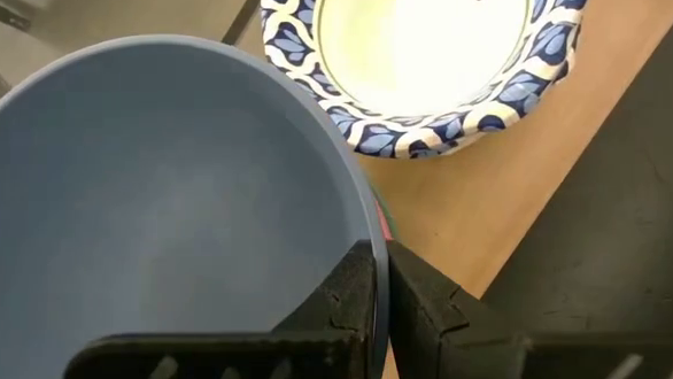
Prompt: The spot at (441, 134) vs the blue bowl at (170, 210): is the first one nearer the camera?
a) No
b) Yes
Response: a) No

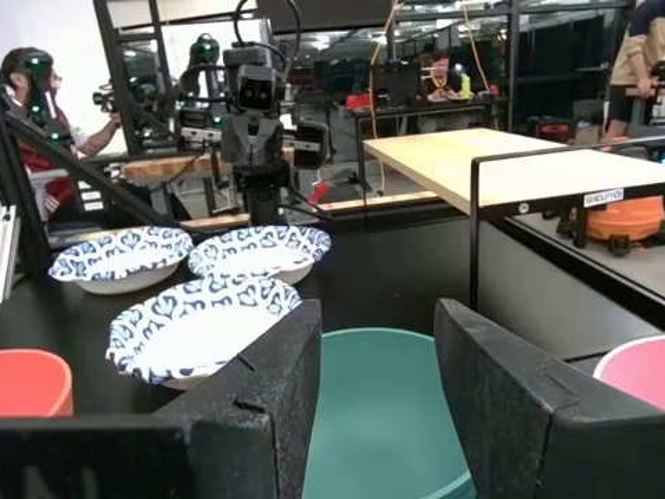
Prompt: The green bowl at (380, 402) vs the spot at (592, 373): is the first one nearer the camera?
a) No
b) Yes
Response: b) Yes

